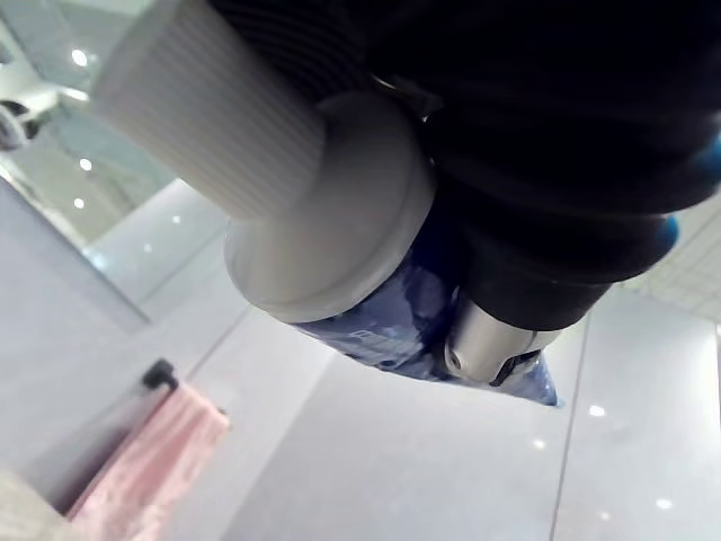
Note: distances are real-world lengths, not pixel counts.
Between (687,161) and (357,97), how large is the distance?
54 millimetres

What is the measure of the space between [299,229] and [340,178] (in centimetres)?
1.3

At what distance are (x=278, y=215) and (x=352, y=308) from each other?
0.025 meters

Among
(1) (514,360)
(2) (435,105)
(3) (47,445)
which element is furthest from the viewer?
(3) (47,445)

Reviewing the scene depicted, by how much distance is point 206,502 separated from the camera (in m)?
1.006

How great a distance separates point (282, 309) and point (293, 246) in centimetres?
1.5

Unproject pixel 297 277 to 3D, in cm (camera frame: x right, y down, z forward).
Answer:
(-1.4, -0.1, 6.8)

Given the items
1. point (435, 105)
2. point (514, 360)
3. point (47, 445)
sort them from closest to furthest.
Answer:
point (435, 105)
point (514, 360)
point (47, 445)

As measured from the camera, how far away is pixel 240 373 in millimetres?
844

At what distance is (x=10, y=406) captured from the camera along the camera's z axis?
0.430 metres

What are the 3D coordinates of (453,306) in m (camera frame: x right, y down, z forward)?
(0.022, 0.007, 0.087)

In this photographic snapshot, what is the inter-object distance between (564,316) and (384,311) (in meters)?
0.040

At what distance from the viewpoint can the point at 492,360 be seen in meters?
0.095

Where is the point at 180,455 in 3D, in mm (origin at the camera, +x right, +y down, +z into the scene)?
(-421, 391, 756)

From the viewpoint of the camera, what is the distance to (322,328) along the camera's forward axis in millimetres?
80

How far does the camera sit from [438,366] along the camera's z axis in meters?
0.118

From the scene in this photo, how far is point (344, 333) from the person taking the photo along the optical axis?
0.272 ft

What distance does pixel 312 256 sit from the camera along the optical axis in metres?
0.066

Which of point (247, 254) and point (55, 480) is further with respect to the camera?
point (55, 480)

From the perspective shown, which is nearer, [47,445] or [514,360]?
[514,360]

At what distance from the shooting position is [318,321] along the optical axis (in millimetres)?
77

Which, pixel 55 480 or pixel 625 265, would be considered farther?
pixel 55 480

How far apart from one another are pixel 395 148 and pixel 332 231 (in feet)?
0.065
